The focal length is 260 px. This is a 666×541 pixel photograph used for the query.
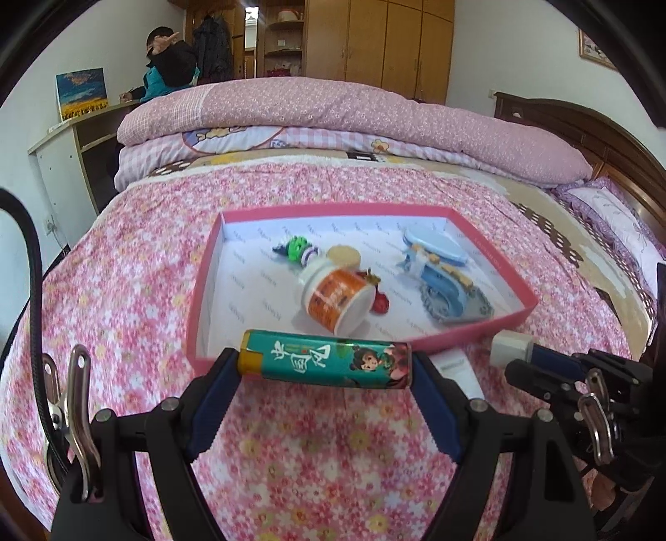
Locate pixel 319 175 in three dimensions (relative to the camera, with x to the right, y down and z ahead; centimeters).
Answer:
(-0.7, -18.3, 40.0)

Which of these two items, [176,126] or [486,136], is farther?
[486,136]

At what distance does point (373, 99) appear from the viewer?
56.6cm

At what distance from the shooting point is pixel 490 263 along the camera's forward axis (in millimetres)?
235

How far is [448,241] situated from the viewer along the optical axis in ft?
0.845

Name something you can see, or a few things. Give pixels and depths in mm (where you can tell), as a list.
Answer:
- person (166, 67)
- blue toy (441, 286): 201 mm
- pink floral bedspread (291, 465): 121 mm
- wooden headboard (603, 137)
- folded pink quilt (354, 112): 547 mm
- blue case (437, 246): 245 mm

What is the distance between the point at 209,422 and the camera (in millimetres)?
73

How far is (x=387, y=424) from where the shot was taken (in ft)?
0.463

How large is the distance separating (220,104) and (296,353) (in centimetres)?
66.4

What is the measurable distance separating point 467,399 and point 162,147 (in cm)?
77.3

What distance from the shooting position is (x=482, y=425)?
0.058 metres

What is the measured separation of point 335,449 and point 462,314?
0.143m

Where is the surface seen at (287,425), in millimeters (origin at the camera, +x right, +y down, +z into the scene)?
(-22, 86, 138)

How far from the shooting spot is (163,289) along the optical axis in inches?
7.58

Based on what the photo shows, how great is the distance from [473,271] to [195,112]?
0.691m

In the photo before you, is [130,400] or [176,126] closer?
[130,400]

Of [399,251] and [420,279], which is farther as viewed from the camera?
[399,251]

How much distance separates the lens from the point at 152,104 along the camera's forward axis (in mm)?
477
